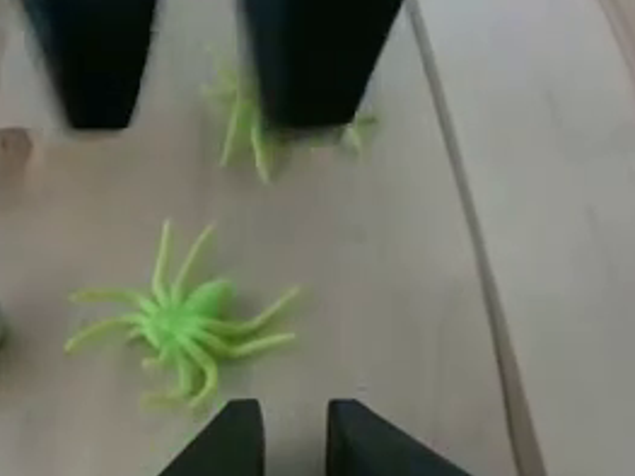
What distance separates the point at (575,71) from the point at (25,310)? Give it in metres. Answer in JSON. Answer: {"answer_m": 0.108}
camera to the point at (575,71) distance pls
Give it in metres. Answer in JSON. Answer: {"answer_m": 0.153}
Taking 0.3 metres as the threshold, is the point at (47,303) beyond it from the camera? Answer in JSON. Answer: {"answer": false}
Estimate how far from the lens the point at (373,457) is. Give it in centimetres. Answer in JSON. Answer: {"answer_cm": 8.5}
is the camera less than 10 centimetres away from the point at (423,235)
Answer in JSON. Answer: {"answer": false}
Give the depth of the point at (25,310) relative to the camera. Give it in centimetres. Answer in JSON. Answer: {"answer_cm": 12.5}
